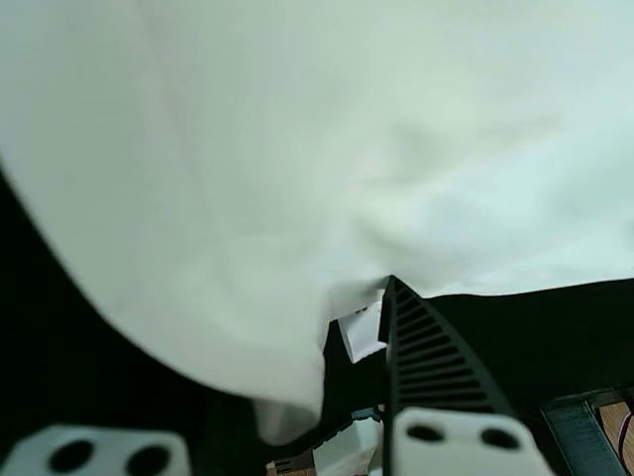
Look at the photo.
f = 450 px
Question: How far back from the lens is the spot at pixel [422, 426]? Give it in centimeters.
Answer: 10 centimeters

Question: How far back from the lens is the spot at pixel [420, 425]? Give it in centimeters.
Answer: 10 centimeters

